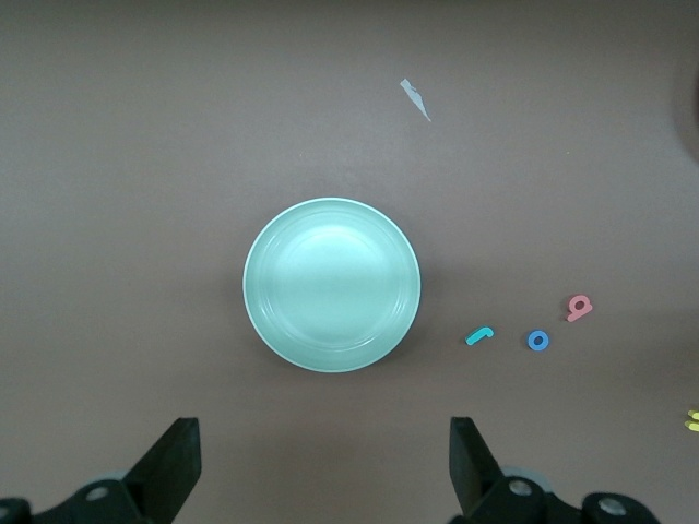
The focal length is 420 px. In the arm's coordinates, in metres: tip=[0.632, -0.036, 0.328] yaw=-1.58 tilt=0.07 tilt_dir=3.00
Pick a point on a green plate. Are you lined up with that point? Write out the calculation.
Green plate: pixel (331, 277)
Spot straight below the gripper: (346, 276)
Gap right in the picture: about -0.018 m
Gap up in the picture: about -0.001 m
Picture right, in the arm's axes = (cos(yaw), sin(yaw)) = (cos(-1.58), sin(-1.58)) = (-0.009, -1.000)
Picture up, in the arm's axes = (-sin(yaw), cos(yaw)) = (1.000, -0.009)
Move = gap right * picture right + gap up * picture up = -0.018 * (-0.009, -1.000) + (-0.001) * (1.000, -0.009) = (-0.001, 0.018) m
Goal = tip + move = (0.632, -0.036) + (-0.001, 0.018) = (0.631, -0.018) m
Distance to move = sqrt((-0.001)^2 + 0.018^2) = 0.018 m
Lined up (within 0.02 m)? 0.018 < 0.02, so yes
